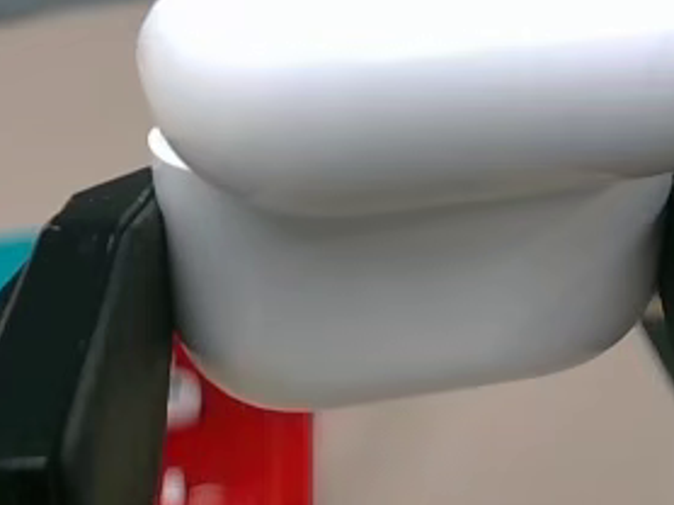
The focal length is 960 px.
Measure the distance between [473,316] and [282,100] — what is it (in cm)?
3.3

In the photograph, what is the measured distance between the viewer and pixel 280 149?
7.2cm

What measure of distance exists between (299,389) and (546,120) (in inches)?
1.42

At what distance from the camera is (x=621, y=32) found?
0.070m

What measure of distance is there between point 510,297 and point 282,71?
3.6 centimetres

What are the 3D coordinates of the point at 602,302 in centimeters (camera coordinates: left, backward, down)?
(-2.6, -9.3, 0.5)

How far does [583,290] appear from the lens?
9.2 centimetres

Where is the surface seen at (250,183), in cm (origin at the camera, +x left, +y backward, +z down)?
(0.7, -7.4, -0.5)

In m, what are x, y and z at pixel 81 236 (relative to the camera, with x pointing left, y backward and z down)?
(0.022, -0.081, -0.001)

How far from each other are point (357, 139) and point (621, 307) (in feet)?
0.122

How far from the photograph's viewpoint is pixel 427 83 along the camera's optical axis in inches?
2.75

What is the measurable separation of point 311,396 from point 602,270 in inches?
1.19

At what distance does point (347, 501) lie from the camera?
26.5cm

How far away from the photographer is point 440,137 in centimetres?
7.3

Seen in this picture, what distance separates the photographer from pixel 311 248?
0.279 ft

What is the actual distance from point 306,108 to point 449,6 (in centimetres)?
1.3

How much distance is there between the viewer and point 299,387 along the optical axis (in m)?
0.092

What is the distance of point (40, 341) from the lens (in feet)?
0.231
